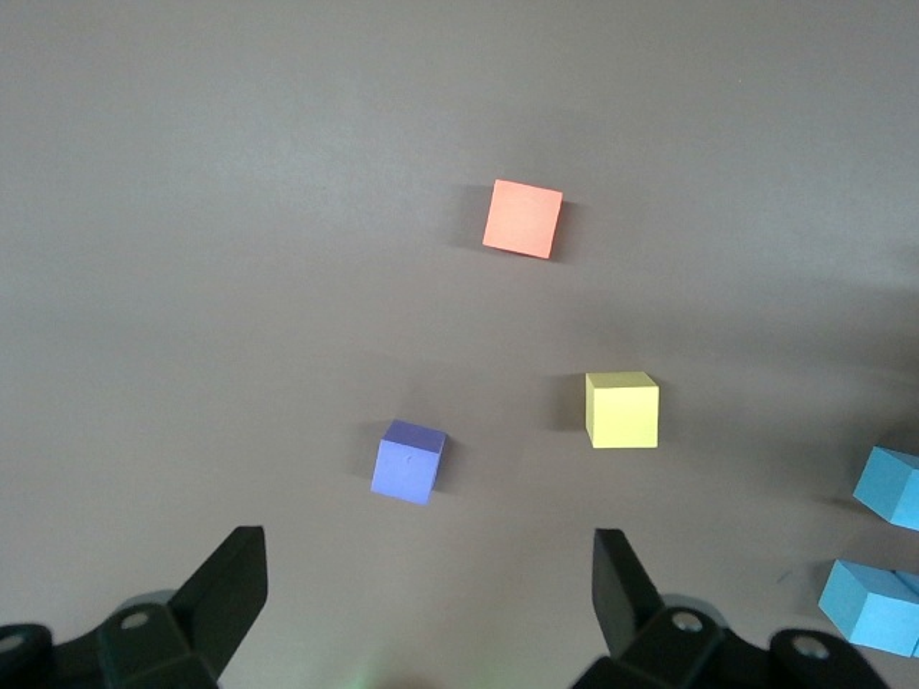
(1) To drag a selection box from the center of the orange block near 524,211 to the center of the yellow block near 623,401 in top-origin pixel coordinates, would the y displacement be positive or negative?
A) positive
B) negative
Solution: A)
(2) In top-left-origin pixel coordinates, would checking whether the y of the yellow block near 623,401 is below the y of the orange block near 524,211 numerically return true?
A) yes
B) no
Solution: B)
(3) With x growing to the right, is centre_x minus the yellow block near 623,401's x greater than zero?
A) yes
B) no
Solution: B)
